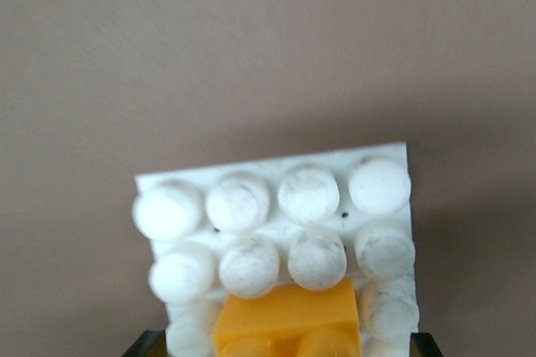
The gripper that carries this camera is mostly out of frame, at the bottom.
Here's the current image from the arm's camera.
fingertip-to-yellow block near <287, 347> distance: 0.5 in
